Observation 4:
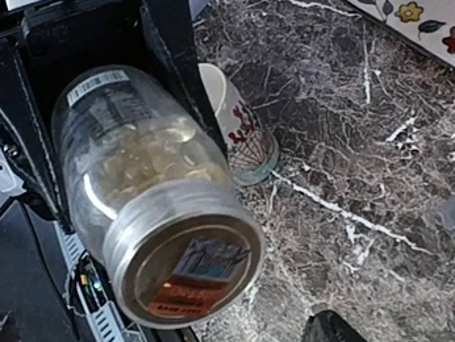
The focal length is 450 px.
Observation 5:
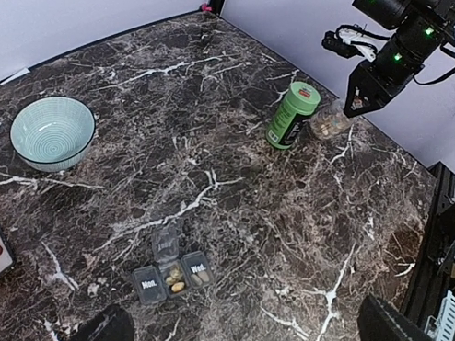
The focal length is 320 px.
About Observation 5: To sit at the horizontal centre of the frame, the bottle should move left.
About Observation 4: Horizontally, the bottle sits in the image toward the left.
